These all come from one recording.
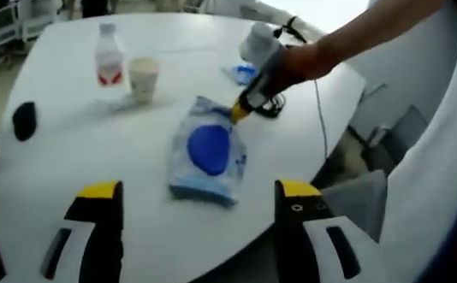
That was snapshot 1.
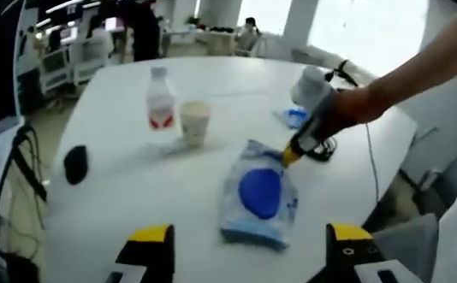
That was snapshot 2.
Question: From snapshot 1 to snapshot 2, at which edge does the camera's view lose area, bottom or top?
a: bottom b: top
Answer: a

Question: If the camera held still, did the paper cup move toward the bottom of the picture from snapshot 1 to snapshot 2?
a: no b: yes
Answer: b

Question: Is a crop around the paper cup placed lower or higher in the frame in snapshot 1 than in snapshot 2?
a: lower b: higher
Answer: b

